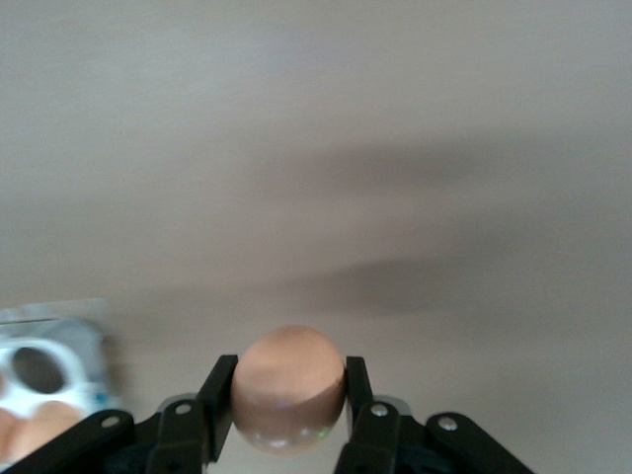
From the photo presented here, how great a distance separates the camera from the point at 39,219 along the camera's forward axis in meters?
0.251

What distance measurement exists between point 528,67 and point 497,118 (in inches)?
1.29

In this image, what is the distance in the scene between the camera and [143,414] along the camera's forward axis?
0.990 ft

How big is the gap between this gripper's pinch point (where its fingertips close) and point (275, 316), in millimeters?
114

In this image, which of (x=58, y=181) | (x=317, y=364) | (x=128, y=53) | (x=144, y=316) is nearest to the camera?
(x=317, y=364)

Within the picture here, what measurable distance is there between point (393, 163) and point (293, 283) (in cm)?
10.6

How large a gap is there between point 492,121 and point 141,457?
0.244 metres

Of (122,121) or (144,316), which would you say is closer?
(122,121)

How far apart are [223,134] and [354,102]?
0.271 feet

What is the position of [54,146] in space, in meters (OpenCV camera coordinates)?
(-0.165, -0.058, 0.237)

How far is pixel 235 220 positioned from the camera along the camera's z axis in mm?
254

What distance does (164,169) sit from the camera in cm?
24.2

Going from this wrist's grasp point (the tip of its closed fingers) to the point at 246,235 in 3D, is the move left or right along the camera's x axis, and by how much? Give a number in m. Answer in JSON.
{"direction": "left", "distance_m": 0.037}

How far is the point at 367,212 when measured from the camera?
0.253m

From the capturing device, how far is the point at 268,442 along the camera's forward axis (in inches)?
5.12

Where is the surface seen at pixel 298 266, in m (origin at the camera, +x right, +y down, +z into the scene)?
(-0.014, 0.019, 0.264)

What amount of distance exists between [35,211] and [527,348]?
363mm

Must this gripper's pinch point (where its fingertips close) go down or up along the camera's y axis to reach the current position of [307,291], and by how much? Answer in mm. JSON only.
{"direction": "up", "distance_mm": 22}

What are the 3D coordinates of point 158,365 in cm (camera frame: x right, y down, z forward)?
(-12.1, 9.6, 28.8)

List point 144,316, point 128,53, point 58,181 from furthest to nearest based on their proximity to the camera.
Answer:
point 144,316 → point 58,181 → point 128,53

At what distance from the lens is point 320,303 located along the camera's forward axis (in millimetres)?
274

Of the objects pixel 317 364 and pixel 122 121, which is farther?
pixel 122 121

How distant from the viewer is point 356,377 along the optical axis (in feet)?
0.452

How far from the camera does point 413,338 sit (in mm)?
284

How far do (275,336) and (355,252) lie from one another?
0.121 meters

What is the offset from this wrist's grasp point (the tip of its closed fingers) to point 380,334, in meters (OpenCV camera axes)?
(0.057, 0.011, 0.118)
